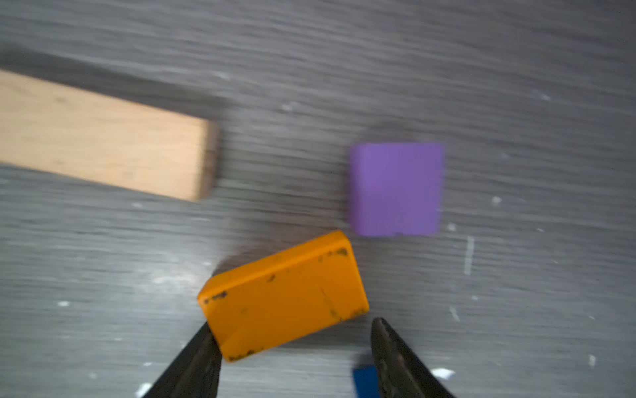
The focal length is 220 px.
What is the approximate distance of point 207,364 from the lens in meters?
0.07

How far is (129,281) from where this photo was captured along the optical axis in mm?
90

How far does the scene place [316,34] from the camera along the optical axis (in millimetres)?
80

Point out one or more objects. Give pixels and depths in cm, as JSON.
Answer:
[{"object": "purple cube", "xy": [395, 189], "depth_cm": 7.6}, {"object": "orange brick", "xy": [282, 296], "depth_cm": 7.7}]

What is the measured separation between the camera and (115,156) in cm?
6.8

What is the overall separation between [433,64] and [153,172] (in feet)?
0.34

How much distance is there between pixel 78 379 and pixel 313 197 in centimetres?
12.7

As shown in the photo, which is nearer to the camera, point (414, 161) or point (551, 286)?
point (414, 161)

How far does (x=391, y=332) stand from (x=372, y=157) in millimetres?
58

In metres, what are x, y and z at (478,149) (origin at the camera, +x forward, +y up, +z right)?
(0.091, 0.020, 0.071)

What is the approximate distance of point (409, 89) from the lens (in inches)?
3.35

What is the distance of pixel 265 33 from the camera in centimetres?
7.9

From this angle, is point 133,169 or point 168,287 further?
point 168,287

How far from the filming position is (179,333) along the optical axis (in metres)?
0.10

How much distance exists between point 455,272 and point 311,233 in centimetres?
6.7

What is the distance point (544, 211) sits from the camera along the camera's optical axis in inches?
3.85

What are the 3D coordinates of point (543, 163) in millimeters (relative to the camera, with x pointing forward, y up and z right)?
(94, 15, 101)
